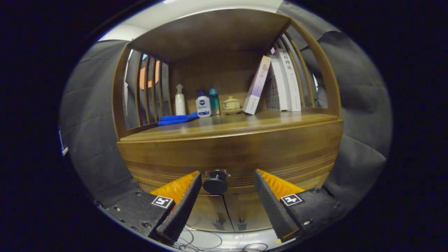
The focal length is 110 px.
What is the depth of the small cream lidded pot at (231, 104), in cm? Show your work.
Actual size ≈ 7.4 cm
Opposite edges: (221, 105), (240, 104)
Size in pixels = √((240 − 221)² + (105 − 104)²) = 19 px
Distance = focal length × actual size / size in pixels = 110 × 7.4 / 19 = 42.8 cm
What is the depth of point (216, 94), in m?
0.483
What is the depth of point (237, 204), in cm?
19.2
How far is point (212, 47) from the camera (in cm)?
38.4
